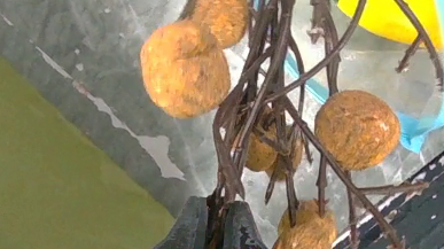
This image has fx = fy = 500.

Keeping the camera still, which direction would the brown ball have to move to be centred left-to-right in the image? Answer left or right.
Left

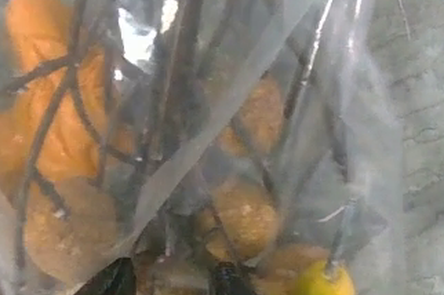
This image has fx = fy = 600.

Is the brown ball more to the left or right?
Left

